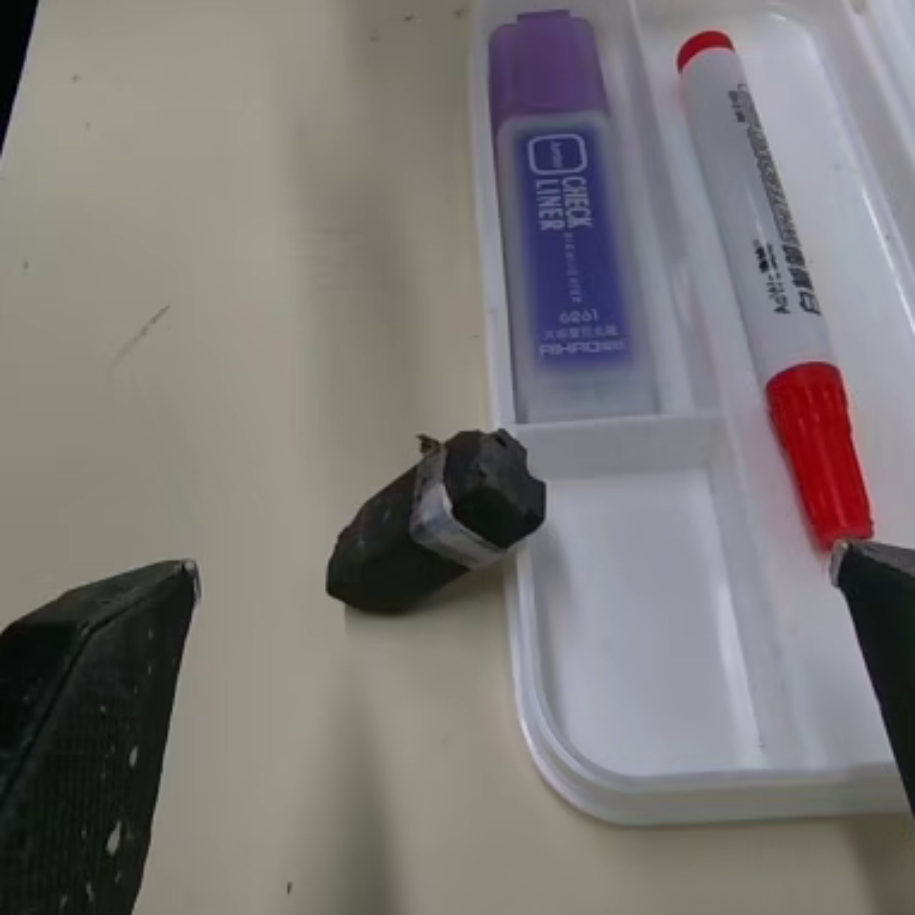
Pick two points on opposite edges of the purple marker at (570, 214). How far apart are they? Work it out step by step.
True span ~ 2.3 cm
Opposite edges: (500, 220), (620, 210)
Span in pixels = sqrt((620 - 500)**2 + (220 - 210)**2) = 120 px
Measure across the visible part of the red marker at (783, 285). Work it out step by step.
True span ~ 1.4 cm
Opposite edges: (738, 299), (809, 278)
Span in pixels = sqrt((809 - 738)**2 + (299 - 278)**2) = 74 px
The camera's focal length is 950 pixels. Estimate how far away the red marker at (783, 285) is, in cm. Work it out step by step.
Depth = focal length * true span / span in pixels = 950 * 1.4 / 74 = 18.0 cm
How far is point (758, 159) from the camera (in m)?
0.198
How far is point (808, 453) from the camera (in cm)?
17.0
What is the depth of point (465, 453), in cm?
16.4
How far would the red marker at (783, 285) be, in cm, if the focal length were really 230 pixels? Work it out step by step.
Depth = focal length * true span / span in pixels = 230 * 1.4 / 74 = 4.4 cm
